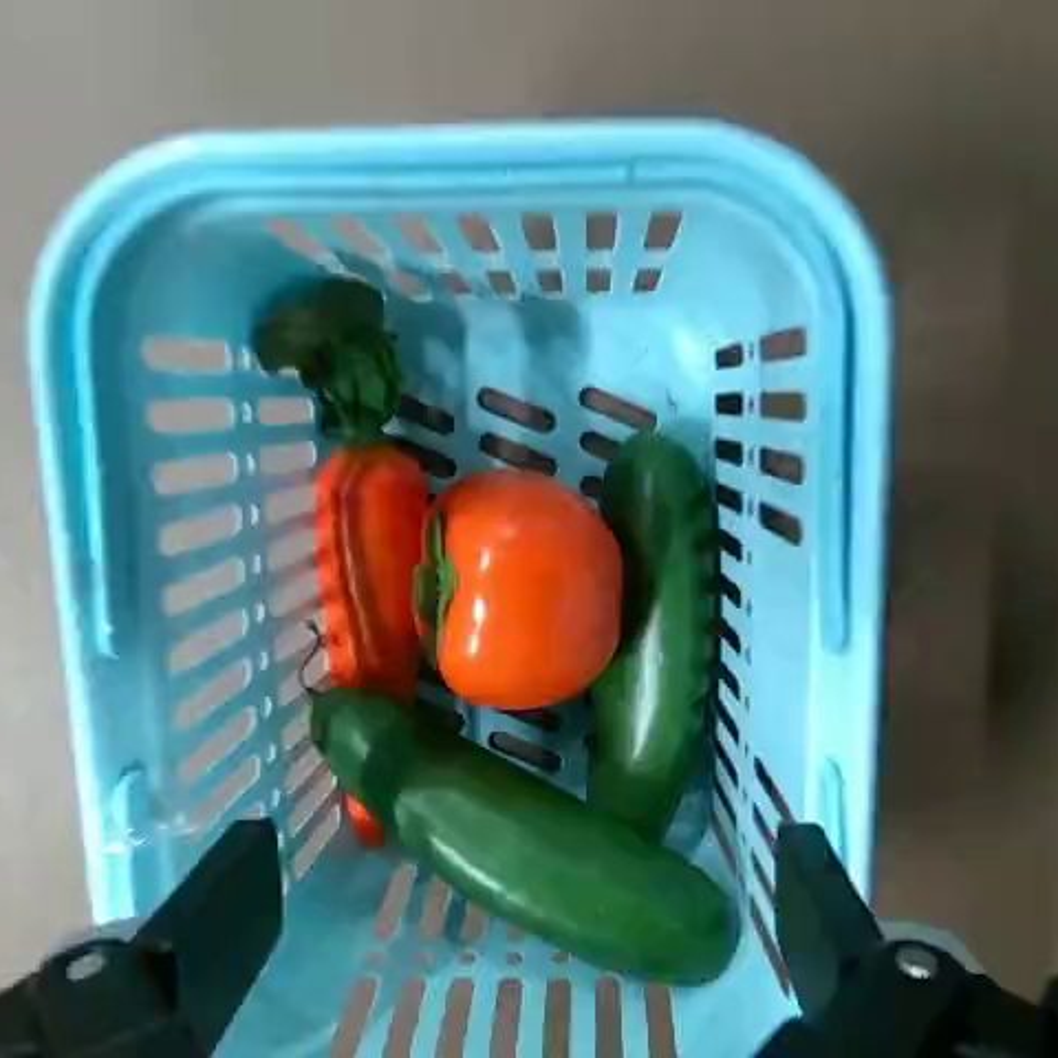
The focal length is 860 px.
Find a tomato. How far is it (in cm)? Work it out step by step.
Position in the image: (521, 591)
Edge pixels: (517, 472), (517, 708)
Apparent size = 708 - 472 = 236 px
Real size ≈ 8.0 cm
Distance from the camera = focal length × real size / apparent size = 860 × 8.0 / 236 = 29.2 cm
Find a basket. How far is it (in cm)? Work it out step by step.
Position in the image: (843, 444)
Edge pixels: (56, 589), (880, 589)
Apparent size = 880 - 56 = 824 px
Real size ≈ 19.7 cm
Distance from the camera = focal length × real size / apparent size = 860 × 19.7 / 824 = 20.6 cm
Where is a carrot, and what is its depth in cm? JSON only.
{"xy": [369, 574], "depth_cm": 31.6}
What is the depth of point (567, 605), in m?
0.28
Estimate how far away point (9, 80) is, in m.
0.33
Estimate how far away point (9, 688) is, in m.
0.37
